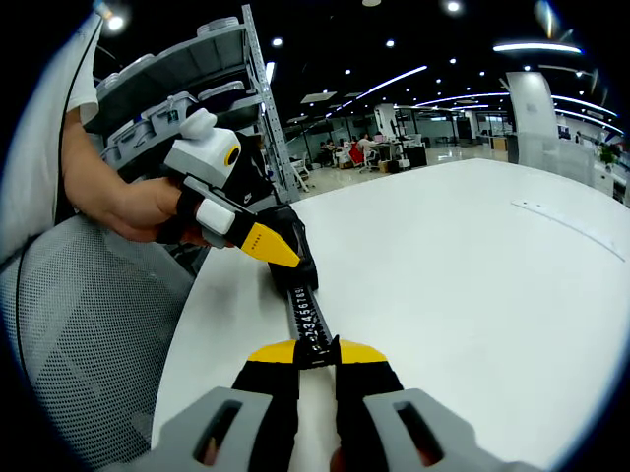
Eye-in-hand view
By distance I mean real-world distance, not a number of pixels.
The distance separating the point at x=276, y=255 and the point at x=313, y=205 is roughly thirty-seven centimetres.
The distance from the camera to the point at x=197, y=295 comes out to twenty-six centimetres.
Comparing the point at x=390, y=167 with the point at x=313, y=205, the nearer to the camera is the point at x=313, y=205.
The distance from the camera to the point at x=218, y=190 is nineteen centimetres.
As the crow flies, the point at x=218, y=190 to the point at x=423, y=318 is twenty-two centimetres.
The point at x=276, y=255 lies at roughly seventeen centimetres from the camera.
